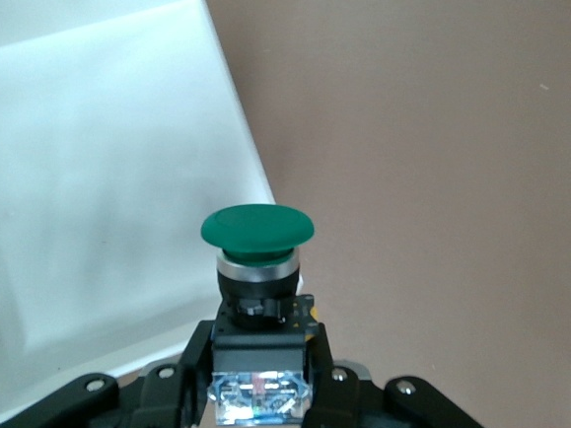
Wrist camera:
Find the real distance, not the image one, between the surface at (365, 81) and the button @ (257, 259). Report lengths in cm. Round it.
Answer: 32
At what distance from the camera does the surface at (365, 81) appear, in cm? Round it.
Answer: 39
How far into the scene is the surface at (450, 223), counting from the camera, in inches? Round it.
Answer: 15
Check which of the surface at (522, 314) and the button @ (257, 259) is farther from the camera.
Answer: surface at (522, 314)
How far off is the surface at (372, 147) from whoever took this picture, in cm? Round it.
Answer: 39
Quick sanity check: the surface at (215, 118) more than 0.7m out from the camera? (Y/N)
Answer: N
